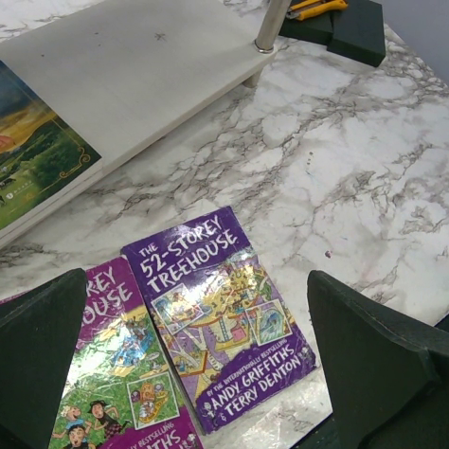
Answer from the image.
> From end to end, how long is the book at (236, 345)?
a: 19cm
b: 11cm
a
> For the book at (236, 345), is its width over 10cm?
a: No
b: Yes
b
